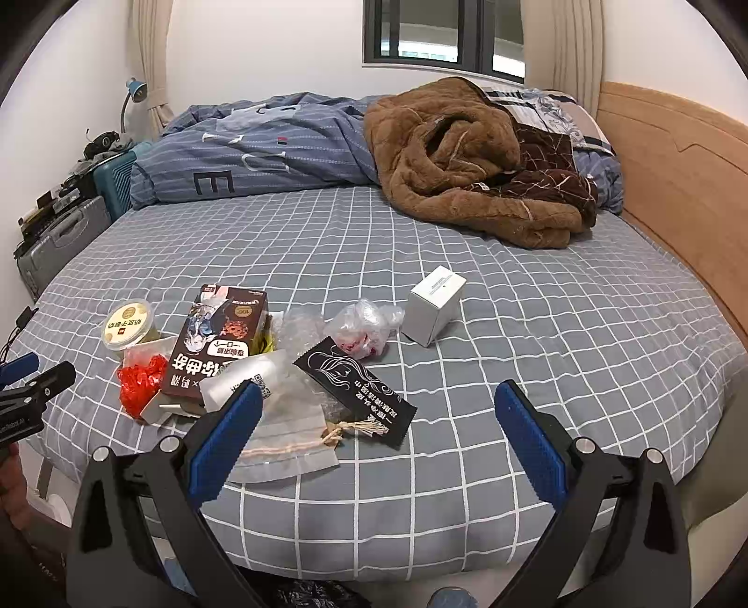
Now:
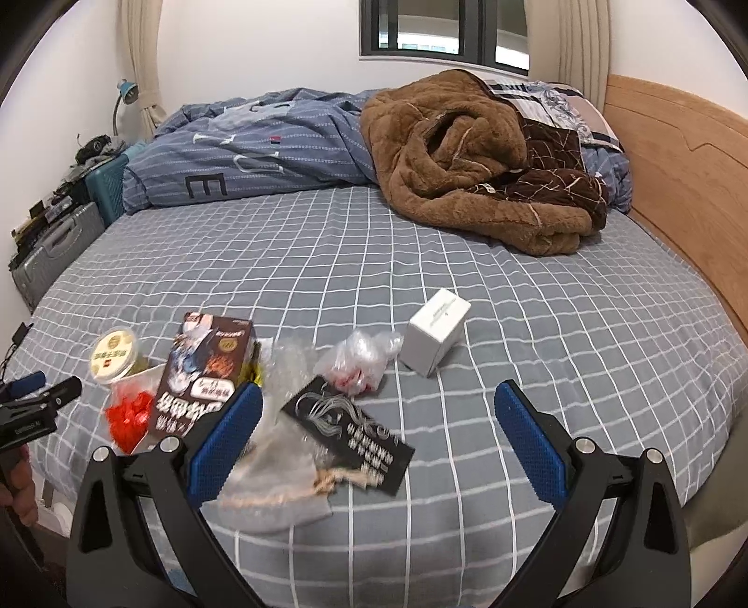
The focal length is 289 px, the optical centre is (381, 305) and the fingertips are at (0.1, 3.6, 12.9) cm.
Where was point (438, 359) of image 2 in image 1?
[436, 331]
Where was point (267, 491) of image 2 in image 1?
[276, 440]
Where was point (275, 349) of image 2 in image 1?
[285, 320]
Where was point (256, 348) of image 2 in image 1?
[268, 320]
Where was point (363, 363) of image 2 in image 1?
[369, 327]
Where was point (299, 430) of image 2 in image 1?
[310, 381]
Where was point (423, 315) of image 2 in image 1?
[422, 286]
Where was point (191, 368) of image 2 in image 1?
[208, 331]
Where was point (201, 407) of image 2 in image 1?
[215, 365]
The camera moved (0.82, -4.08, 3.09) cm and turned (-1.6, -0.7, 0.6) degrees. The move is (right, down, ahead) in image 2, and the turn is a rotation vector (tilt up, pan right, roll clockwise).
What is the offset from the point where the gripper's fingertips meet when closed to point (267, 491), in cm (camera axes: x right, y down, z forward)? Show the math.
Same point in image 1: (276, 440)
Lens distortion: too large to triangulate
Depth ≈ 17.7 cm
Right of the camera ≈ -8.9 cm
Down from the camera ≈ 14.5 cm
Offset = (right, down, depth) - fingertips = (-8.9, 14.5, 17.7) - (0.1, 3.6, 12.9) = (-9.0, 10.9, 4.8) cm
Between the fingers? no
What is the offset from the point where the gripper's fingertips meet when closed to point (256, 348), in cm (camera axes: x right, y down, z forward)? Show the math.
Same point in image 1: (268, 320)
Lens distortion: too large to triangulate
Depth ≈ 31.6 cm
Right of the camera ≈ -14.7 cm
Down from the camera ≈ 5.1 cm
Offset = (right, down, depth) - fingertips = (-14.7, 5.1, 31.6) - (0.1, 3.6, 12.9) = (-14.8, 1.5, 18.7) cm
Between the fingers? no
